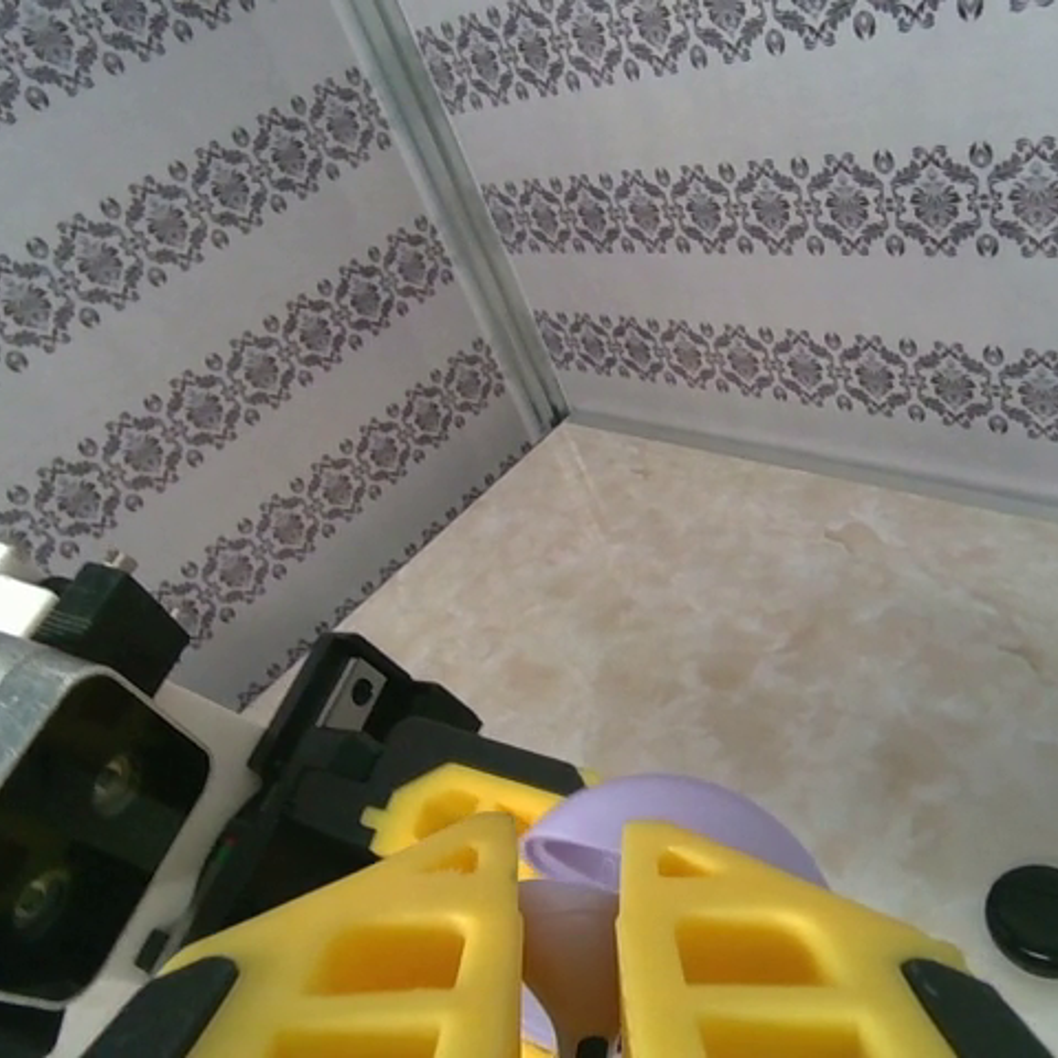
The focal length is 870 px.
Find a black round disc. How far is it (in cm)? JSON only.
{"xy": [1048, 920], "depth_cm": 37.9}
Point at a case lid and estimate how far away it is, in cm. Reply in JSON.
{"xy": [675, 796], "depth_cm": 12.6}
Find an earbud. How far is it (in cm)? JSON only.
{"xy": [583, 970], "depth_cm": 9.1}
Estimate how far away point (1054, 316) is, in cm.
52.3
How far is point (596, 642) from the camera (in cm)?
64.2
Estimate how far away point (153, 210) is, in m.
0.658
